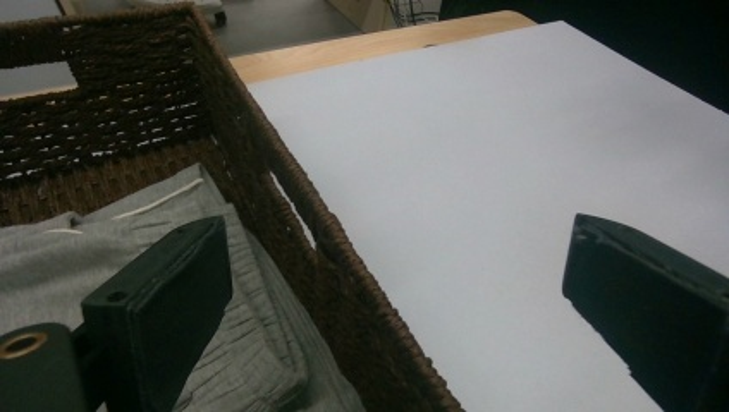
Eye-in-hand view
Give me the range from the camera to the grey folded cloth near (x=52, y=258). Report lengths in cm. The grey folded cloth near (x=52, y=258) sits about 21.0 centimetres away.
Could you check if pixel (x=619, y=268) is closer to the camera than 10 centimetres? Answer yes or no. Yes
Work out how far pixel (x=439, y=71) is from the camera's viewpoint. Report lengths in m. Estimated at 0.487 metres.
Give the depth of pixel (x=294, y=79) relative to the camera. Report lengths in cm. Estimated at 44.2 centimetres.
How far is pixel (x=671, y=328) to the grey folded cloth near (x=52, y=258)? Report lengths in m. Straight line: 0.273 metres.
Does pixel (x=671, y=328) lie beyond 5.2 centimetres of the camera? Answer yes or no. Yes
